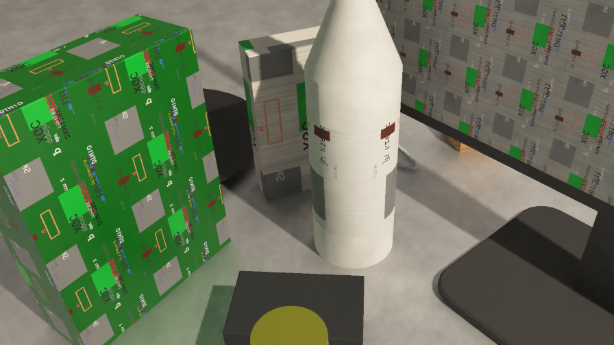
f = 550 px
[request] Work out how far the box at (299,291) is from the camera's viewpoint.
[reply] 16.6 inches
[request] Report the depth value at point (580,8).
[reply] 13.9 inches
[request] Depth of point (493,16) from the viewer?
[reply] 16.0 inches
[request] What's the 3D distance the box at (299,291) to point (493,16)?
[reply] 9.9 inches
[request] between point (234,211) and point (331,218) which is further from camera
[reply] Point (234,211)
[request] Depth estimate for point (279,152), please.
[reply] 22.0 inches
